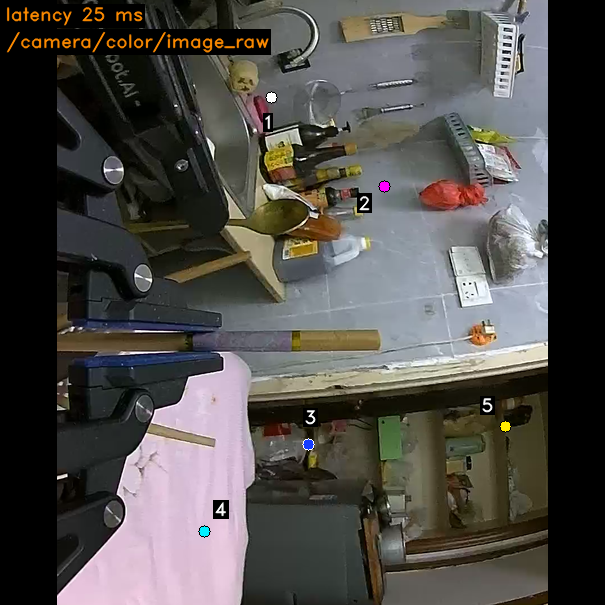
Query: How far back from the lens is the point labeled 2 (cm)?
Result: Approx. 101.1 centimeters
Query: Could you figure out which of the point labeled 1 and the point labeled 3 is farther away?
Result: The point labeled 3
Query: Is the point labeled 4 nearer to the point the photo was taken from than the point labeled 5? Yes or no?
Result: Yes
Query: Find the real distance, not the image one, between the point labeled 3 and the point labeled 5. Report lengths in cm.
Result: Approx. 120.3 centimeters
